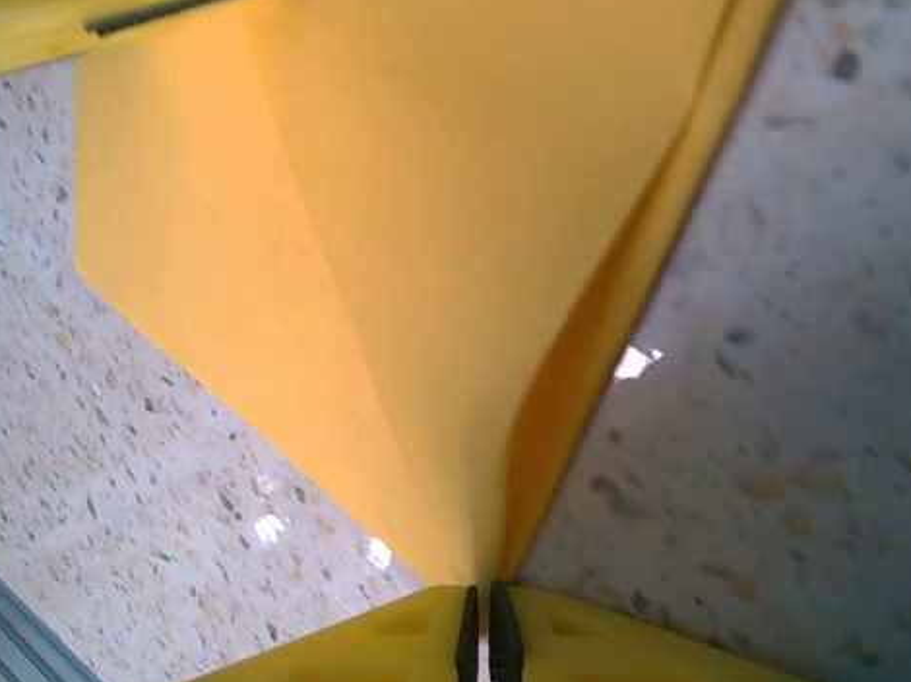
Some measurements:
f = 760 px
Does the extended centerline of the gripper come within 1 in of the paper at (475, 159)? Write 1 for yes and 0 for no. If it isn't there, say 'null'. 0
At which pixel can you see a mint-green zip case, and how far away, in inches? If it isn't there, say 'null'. null
